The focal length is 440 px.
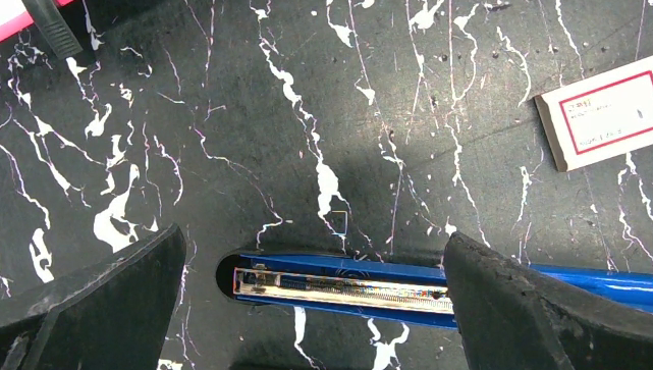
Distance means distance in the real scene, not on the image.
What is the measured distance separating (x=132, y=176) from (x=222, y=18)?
0.333 ft

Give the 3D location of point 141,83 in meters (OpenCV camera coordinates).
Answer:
(-0.104, -0.057, 0.244)

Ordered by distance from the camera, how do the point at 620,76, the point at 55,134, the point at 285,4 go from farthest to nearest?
1. the point at 55,134
2. the point at 285,4
3. the point at 620,76

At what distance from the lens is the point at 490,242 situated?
0.743ft

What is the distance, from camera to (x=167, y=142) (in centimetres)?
24.4

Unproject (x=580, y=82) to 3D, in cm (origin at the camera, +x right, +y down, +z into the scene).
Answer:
(11.7, -4.8, 20.5)

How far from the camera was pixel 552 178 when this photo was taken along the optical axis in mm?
220

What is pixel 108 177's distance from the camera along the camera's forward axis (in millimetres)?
251

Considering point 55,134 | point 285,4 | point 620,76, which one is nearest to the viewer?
point 620,76

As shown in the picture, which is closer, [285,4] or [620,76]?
[620,76]

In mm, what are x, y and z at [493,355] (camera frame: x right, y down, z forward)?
(41, 41, 108)

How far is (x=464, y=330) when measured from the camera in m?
0.130

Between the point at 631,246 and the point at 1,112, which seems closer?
the point at 631,246

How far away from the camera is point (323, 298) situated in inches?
8.35

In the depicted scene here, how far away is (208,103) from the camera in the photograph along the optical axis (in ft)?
0.786

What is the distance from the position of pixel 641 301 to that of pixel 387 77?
6.39 inches

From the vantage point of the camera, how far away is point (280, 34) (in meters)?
0.232

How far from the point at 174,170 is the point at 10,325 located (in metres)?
0.184

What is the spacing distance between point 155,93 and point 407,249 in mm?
162

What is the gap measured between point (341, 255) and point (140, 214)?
0.118 metres

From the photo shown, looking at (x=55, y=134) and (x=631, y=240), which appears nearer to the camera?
(x=631, y=240)

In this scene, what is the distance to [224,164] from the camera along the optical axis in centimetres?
24.1

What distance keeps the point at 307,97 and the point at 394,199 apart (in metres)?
0.071
